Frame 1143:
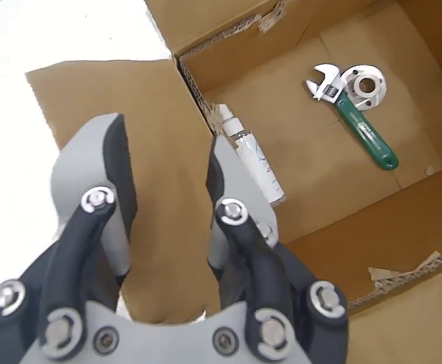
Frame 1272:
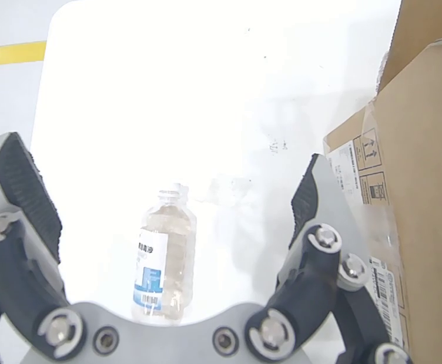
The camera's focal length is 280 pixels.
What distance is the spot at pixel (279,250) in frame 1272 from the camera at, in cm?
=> 41.0 cm
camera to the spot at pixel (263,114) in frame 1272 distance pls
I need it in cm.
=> 42.2 cm
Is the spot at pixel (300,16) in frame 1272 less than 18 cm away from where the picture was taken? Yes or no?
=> No
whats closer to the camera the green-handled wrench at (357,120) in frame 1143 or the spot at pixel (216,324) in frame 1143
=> The spot at pixel (216,324) in frame 1143
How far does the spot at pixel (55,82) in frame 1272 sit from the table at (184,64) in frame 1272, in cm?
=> 23.4 cm
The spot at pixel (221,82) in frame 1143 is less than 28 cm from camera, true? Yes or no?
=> No
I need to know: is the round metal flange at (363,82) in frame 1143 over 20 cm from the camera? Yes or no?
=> Yes
